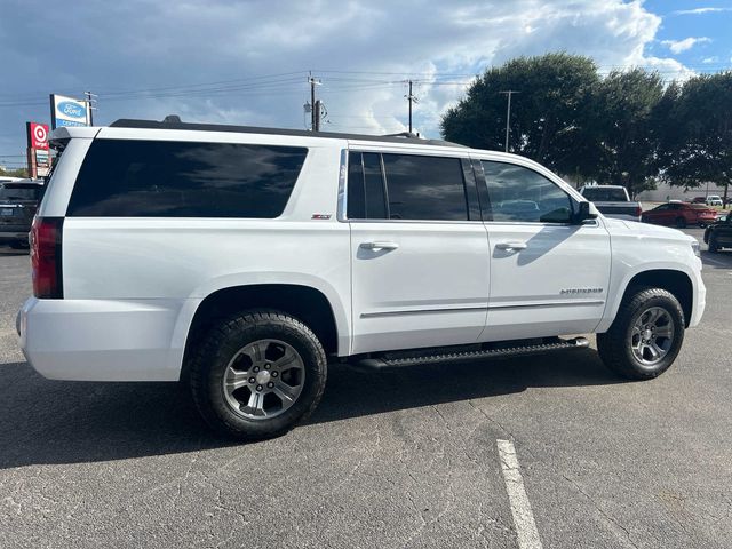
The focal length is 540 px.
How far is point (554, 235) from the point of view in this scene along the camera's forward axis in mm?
4297

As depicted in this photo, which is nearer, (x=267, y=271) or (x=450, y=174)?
(x=267, y=271)

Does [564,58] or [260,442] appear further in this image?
[564,58]

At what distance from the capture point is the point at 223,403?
3.41 metres

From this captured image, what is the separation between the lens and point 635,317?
4.64m

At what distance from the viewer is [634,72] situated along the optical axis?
123 ft

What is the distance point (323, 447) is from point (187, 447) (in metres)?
0.87

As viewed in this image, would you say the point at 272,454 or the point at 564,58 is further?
the point at 564,58

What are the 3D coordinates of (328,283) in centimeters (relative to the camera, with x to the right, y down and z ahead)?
(-25, 6, 355)

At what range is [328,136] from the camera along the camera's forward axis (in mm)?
3799

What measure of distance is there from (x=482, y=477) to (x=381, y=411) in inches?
44.6

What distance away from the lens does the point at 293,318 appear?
3.60 metres

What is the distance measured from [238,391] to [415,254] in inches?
59.9

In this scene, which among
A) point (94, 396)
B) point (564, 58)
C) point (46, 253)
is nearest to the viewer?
point (46, 253)

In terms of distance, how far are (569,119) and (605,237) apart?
38050 mm

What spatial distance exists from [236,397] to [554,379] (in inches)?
113

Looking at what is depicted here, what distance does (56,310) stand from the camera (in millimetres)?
3033

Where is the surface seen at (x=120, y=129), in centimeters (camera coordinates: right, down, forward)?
(-149, -88, 327)

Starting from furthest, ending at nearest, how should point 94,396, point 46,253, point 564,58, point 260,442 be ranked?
1. point 564,58
2. point 94,396
3. point 260,442
4. point 46,253

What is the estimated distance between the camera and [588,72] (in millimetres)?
38094

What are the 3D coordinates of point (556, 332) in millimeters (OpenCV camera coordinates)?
(1584, 480, 4461)

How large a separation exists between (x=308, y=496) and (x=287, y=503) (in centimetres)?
12

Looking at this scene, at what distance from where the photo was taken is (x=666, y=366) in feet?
16.0
